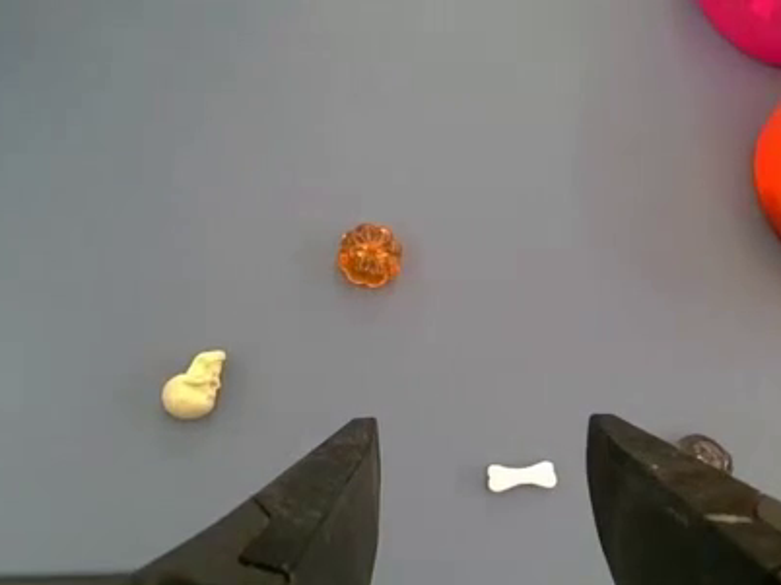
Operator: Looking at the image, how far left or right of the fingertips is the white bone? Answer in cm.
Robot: 2.4 centimeters to the right
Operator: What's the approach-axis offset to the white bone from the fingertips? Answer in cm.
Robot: ~9.5 centimeters
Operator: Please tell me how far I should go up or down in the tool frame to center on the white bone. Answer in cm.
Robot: 6.6 centimeters down
